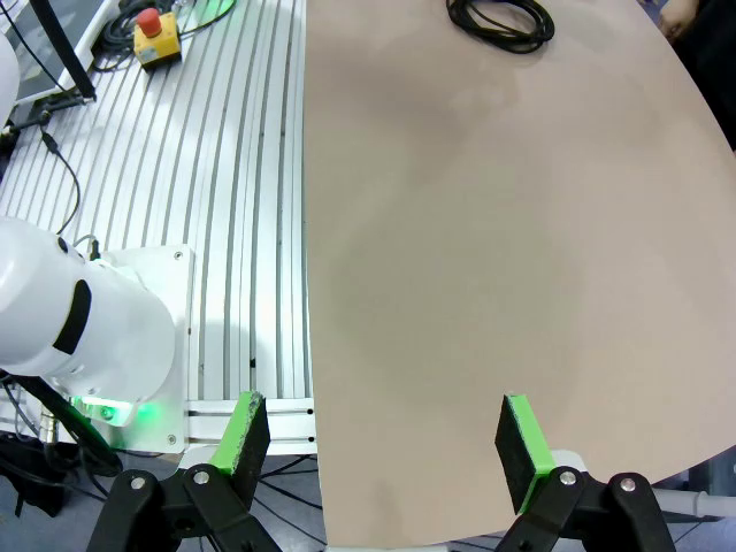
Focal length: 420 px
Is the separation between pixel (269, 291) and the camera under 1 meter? yep
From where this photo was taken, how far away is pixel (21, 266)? It's about 20.7 centimeters away.
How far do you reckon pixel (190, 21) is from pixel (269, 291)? 58.6 centimeters
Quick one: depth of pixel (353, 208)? Close to 34.2 centimeters.
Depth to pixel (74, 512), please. Approximately 97.9 centimeters.
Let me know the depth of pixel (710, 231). Maybe 35.8 centimeters.
